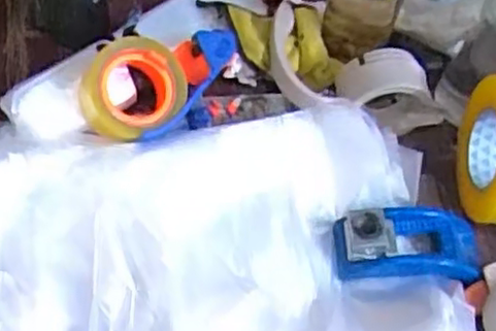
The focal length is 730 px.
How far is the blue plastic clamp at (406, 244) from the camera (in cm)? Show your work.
Edges: (333, 243), (476, 245)
True size ≈ 12.6 cm
Size in the image = sqrt((476 - 333)^2 + (245 - 243)^2) = 143 px
Depth = focal length * true size / size in the image = 730 * 12.6 / 143 = 64.3 cm
